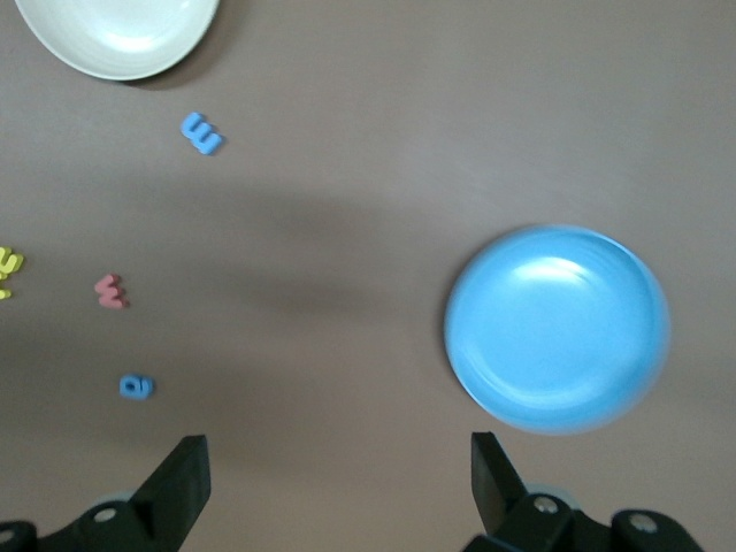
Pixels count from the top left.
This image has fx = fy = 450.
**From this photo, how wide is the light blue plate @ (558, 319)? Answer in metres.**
0.210 metres

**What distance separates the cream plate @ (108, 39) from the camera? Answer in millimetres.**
416 millimetres

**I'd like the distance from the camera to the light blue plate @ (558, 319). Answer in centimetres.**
42.8 centimetres

